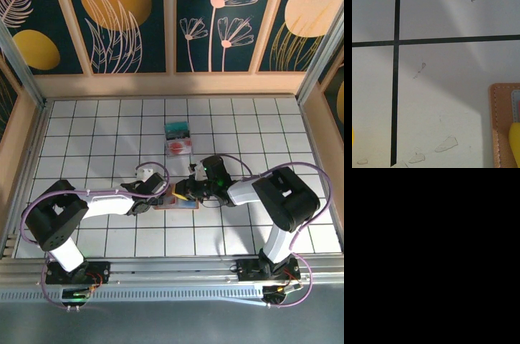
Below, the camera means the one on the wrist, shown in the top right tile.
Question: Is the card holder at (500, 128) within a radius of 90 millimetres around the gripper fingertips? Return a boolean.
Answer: True

